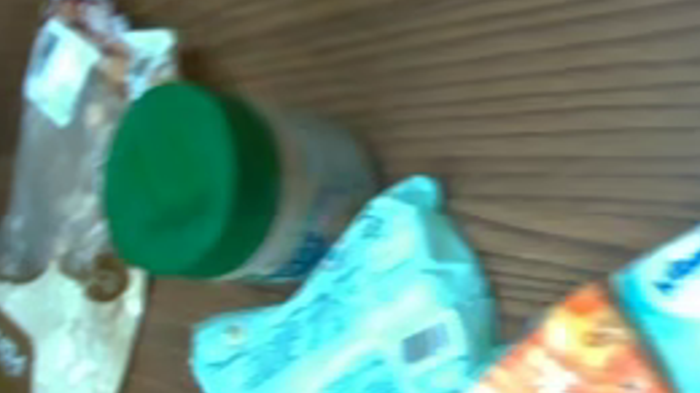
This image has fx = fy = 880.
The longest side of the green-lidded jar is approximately 8.6 cm.
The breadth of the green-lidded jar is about 5.9 cm.
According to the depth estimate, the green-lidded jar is 27.6 cm from the camera.
